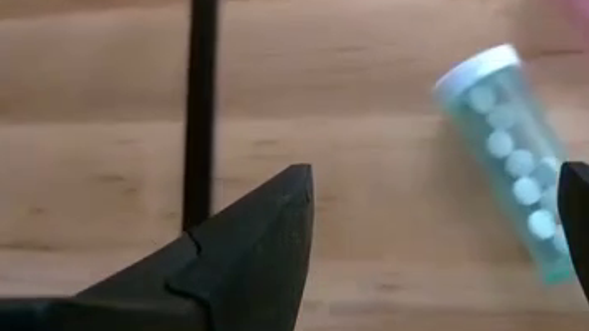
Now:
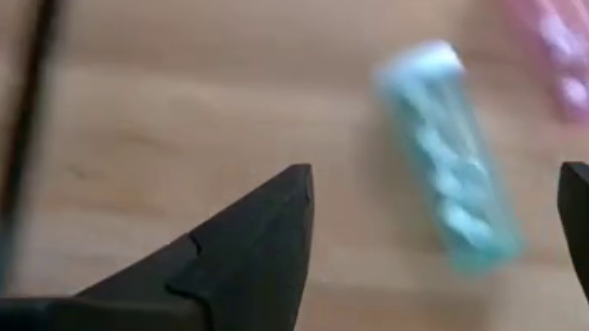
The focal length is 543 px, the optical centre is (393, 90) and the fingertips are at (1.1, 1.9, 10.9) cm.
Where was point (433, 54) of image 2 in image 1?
[493, 57]
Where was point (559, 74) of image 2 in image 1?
out of view
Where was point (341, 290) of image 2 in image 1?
[429, 310]
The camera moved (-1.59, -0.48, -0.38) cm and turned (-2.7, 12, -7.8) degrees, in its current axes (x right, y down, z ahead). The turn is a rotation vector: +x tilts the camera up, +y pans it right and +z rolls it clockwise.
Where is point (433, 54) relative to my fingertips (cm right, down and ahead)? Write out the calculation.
In image 1: (493, 57)
Lens distortion: small
With the camera's turn undone = (493, 57) rotated by (2.7, -12, 7.8) degrees = (384, 38)
Shift in x = 384 − 433 = -49 px
Pixels from centre = 384 − 393 = -9 px
Depth = (focal length × move right − pixels from centre × move ahead) / shift = (543 × (-1.59) − (-9) × (-0.38)) / (-49) = (-863.37 − 3.42) / (-49) = -866.79 / (-49) = 17.7 cm
Right of the camera = (x − centre x) × depth / focal length = (433 − 393) × 17.7 / 543 = 1.3 cm
Down from the camera = (y − centre y) × depth / focal length = (54 − 90) × 17.7 / 543 = -1.2 cm
From the fingertips = (right, down, depth) − fingertips = (1.3, -1.2, 17.7) − (1.1, 1.9, 10.9) = (0.2, -3.1, 6.8) cm
Would the fingertips close on that exact spot? no
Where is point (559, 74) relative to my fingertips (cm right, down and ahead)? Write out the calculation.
In image 1: out of view, so can't triangulate
Depth by eye ≈ 18.1 cm
Right of the camera = (x − centre x) × depth / focal length = (559 − 393) × 18.1 / 543 = 5.5 cm
Down from the camera = (y − centre y) × depth / focal length = (74 − 90) × 18.1 / 543 = -0.5 cm
From the fingertips = (right, down, depth) − fingertips = (5.5, -0.5, 18.1) − (1.1, 1.9, 10.9) = (4.4, -2.4, 7.2) cm
Would the fingertips close on that exact spot? no
